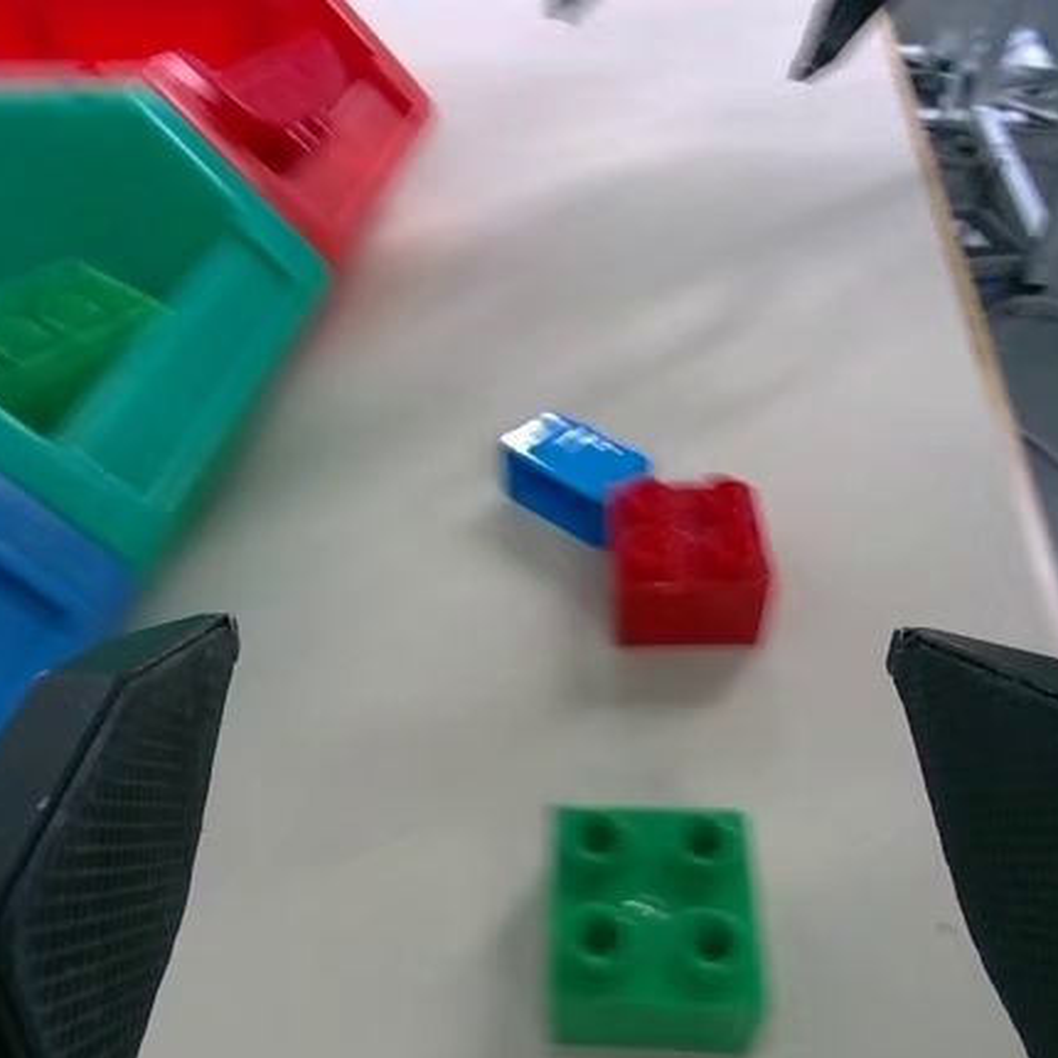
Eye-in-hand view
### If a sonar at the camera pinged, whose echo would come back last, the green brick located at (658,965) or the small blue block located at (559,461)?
the small blue block

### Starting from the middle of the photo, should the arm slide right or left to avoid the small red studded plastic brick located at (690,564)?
left

